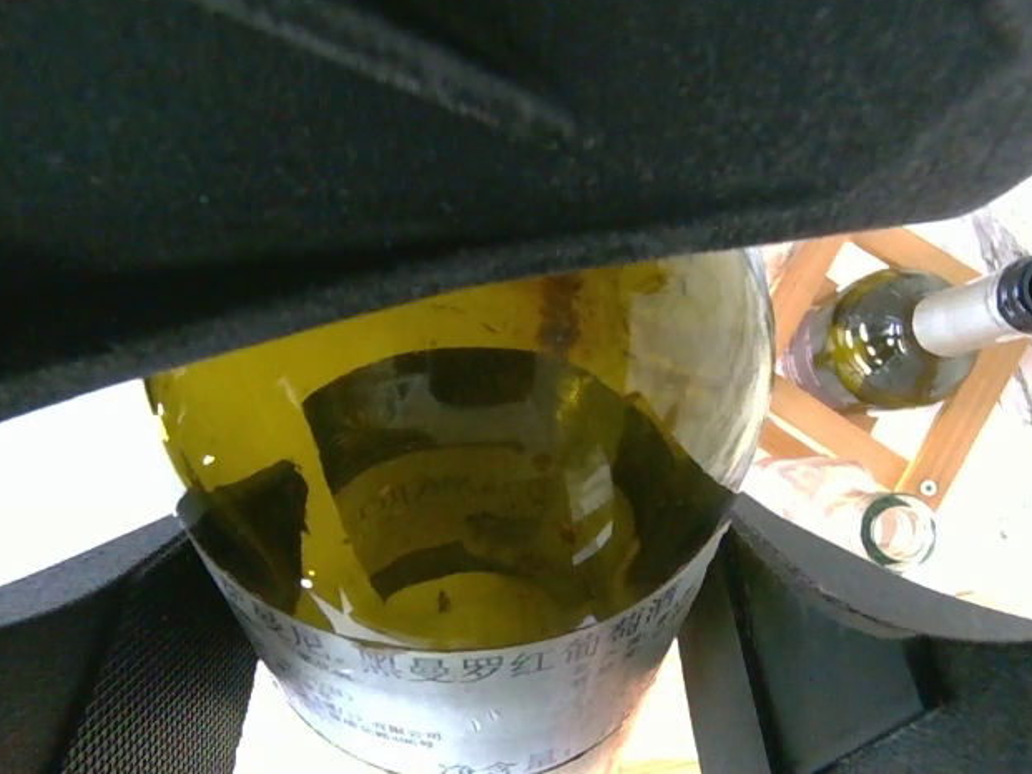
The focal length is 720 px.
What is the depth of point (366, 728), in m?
0.09
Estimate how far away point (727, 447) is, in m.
0.07
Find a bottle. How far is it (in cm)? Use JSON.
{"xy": [461, 459], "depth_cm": 6.6}
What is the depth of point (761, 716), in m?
0.09
